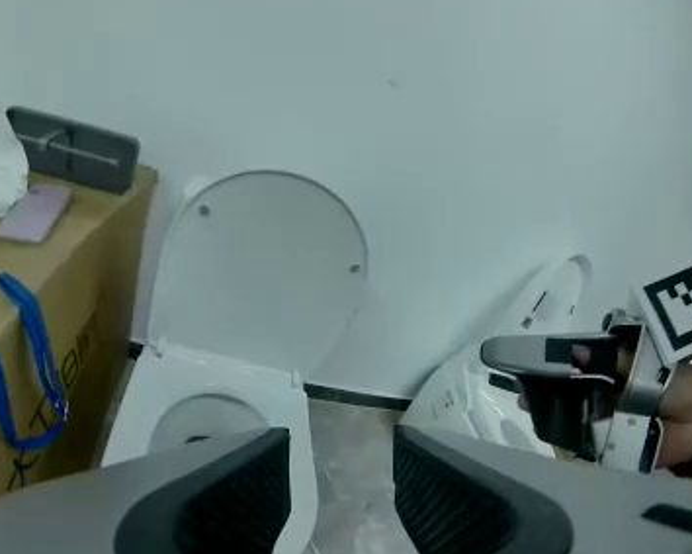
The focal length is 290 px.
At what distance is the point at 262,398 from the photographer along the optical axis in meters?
0.57

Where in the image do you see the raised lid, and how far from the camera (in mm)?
(270,259), 506 mm

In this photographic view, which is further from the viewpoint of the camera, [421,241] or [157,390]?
[421,241]

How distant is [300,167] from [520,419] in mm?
1083

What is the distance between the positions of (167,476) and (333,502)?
1.04m

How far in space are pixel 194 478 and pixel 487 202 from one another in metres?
0.90

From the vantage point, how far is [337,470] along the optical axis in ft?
3.11

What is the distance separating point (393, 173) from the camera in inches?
27.73

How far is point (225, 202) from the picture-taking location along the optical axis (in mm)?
443

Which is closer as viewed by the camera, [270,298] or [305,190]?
[305,190]

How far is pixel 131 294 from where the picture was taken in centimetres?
70.5

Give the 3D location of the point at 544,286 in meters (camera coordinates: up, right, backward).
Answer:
(-0.029, 0.661, -0.882)

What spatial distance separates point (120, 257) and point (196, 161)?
0.27 m

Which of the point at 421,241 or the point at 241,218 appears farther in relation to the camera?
the point at 421,241

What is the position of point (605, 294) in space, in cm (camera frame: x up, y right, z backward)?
(-7.9, 127.4, -118.7)

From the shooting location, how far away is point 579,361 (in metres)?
0.18

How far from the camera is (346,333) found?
38.38 inches

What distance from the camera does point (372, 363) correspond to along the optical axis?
1.09m
